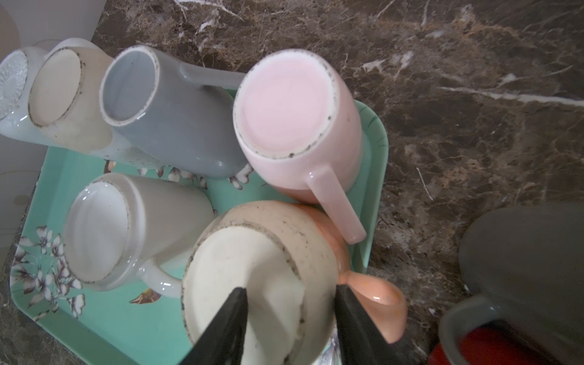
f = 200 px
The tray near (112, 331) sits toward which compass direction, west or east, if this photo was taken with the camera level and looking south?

east

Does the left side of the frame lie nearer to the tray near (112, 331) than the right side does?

yes

